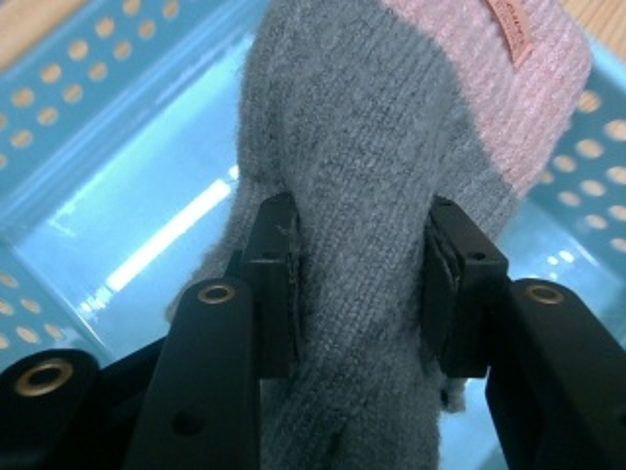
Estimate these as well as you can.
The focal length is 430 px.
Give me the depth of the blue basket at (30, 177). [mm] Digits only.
209
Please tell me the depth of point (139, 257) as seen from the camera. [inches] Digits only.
8.1
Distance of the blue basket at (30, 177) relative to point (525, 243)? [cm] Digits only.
24.3
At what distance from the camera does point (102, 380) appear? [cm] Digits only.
6.4
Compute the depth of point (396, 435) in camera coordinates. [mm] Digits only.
93
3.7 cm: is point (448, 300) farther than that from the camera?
yep
